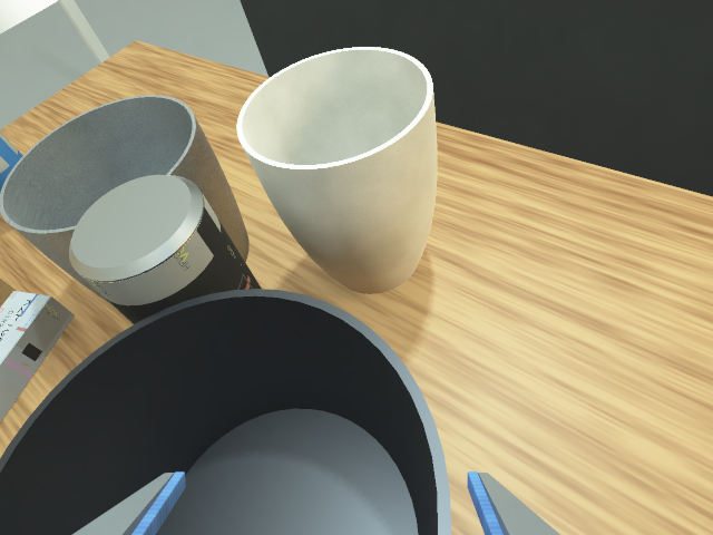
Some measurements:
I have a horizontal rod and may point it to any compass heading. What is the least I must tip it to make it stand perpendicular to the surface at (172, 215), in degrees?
90
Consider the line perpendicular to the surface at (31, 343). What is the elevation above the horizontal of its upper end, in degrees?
0
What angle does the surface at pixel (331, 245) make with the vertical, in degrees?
6
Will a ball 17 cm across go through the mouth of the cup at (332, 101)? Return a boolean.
False
